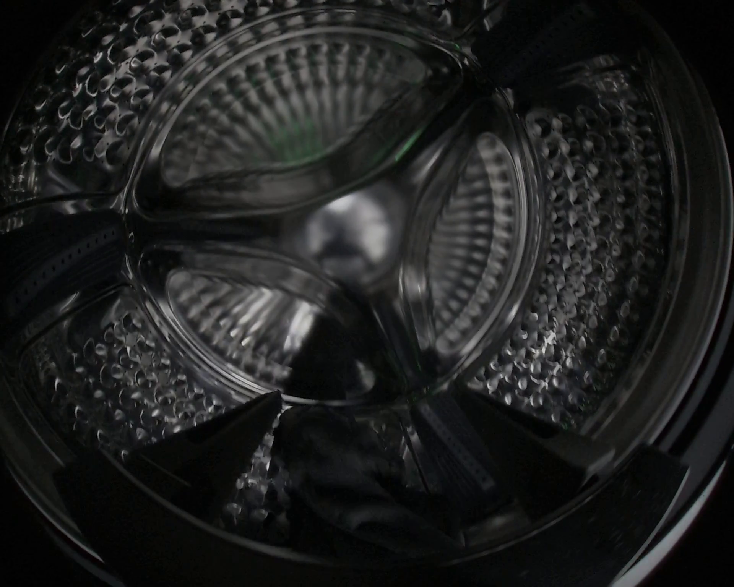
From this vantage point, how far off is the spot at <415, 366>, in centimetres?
25.5 cm
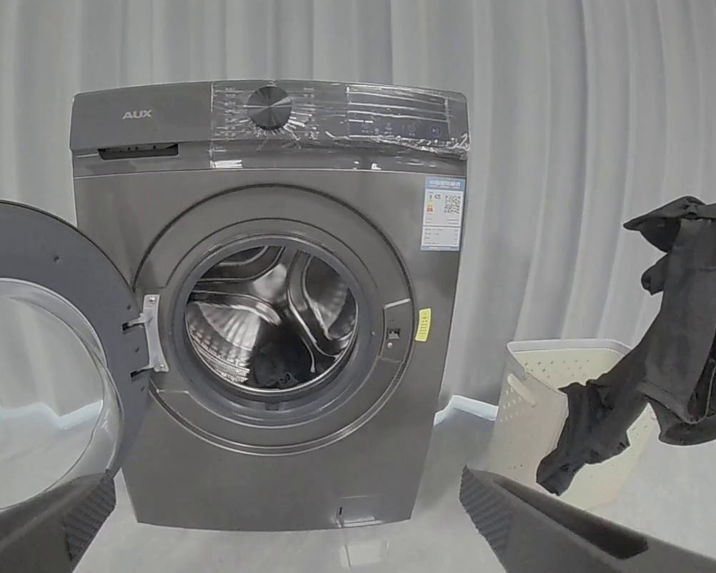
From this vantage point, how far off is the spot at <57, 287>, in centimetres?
34.8 cm
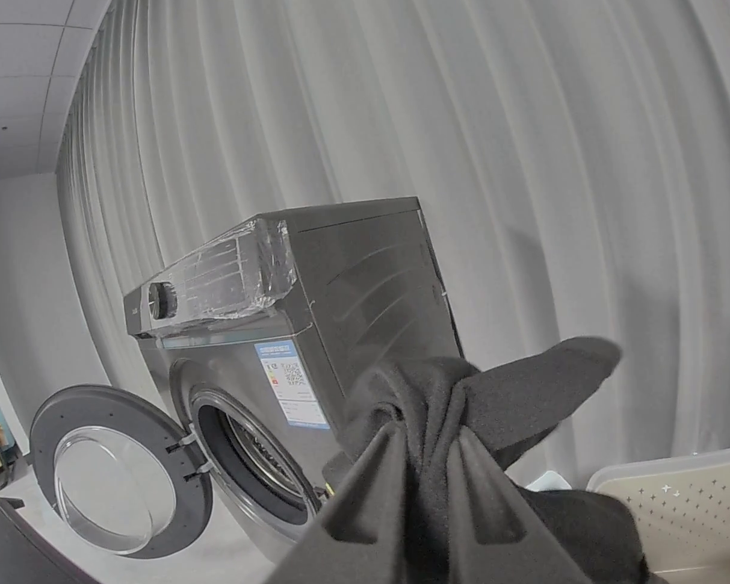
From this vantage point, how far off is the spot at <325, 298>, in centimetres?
36.1 cm
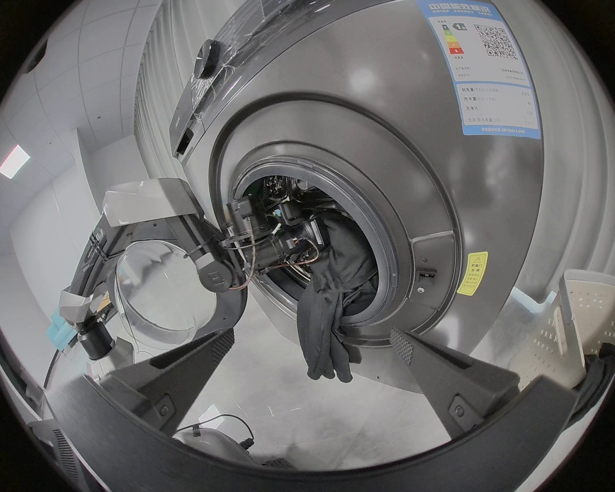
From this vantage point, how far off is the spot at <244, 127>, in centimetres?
18.2 cm
